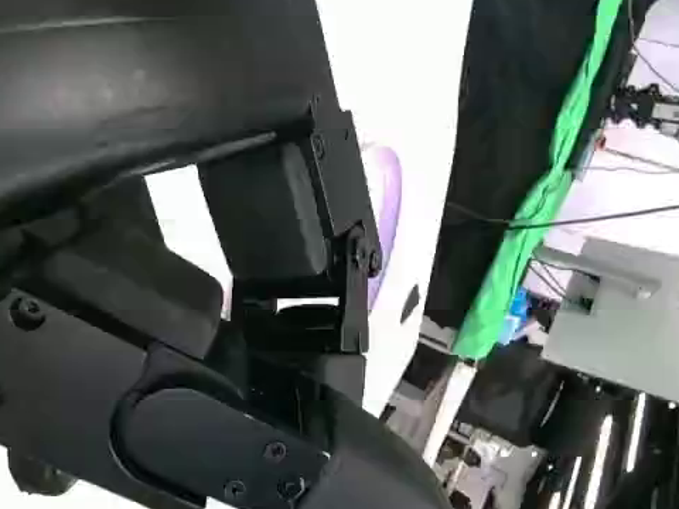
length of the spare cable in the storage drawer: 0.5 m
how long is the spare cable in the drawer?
The spare cable is 0.5 m long.
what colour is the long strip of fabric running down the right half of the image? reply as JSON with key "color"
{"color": "green"}
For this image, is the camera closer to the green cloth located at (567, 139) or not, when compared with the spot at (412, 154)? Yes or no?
no
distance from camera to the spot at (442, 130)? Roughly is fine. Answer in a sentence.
The estimated depth of the spot at (442, 130) from the camera is 574 mm.
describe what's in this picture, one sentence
A black robot gripper fills the left side over a bright white surface with a purple rounded object partly hidden behind it, with green and black fabric and a cluttered lab-like room to the right.
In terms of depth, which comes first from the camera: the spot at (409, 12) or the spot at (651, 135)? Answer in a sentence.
Comparing the spot at (409, 12) with the spot at (651, 135), the nearer to the camera is the spot at (409, 12).
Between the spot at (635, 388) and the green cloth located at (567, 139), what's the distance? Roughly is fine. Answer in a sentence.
Measured in 3D, the distance from the spot at (635, 388) to the green cloth located at (567, 139) is 696 mm.
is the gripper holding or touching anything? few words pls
Can't tell, fingers block the view
